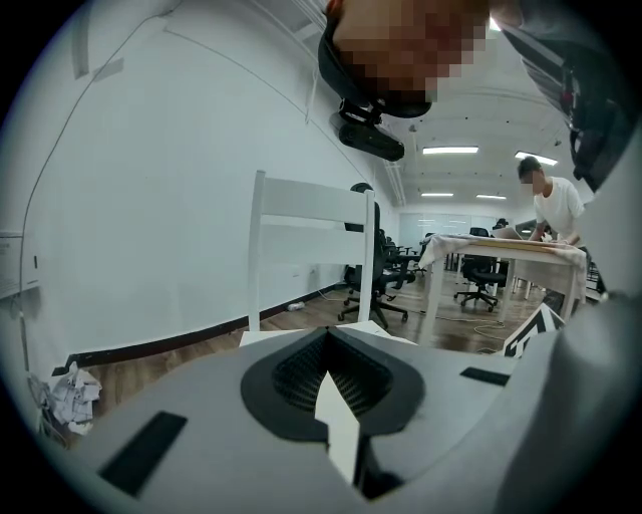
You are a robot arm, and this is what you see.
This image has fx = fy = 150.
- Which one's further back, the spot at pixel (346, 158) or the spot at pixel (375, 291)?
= spot at pixel (346, 158)
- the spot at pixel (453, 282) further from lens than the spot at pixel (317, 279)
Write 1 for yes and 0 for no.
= 1
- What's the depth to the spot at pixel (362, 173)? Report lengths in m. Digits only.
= 2.77
